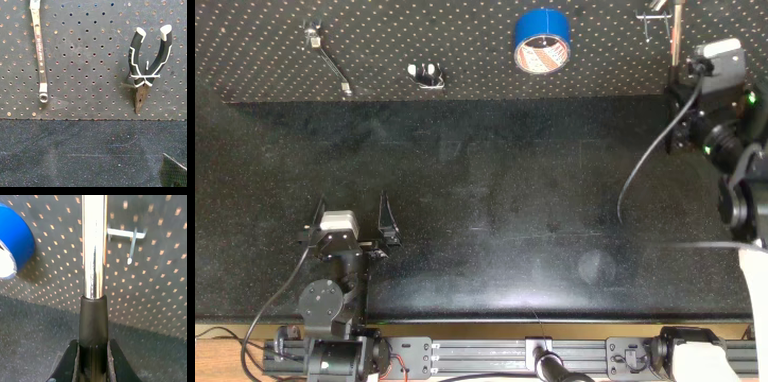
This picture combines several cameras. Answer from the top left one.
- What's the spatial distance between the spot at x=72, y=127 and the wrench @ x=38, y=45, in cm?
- 16.2 cm
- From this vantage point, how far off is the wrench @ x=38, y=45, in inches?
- 11.9 in
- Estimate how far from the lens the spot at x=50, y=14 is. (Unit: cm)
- 29.4 cm
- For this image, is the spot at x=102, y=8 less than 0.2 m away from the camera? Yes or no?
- no
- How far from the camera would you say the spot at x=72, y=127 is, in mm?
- 356 mm
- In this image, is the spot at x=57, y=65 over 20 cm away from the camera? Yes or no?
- yes
